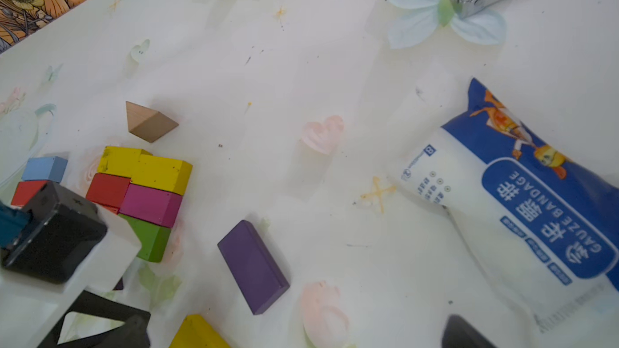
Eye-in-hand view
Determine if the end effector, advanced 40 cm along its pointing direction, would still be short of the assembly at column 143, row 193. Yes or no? No.
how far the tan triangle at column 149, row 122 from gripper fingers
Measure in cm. 27.0
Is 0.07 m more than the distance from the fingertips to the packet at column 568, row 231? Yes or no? No.
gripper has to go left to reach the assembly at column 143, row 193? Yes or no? Yes.
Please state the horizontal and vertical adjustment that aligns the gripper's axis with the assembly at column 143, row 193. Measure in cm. left: 14.5, down: 6.8
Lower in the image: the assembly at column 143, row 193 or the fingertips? The fingertips.
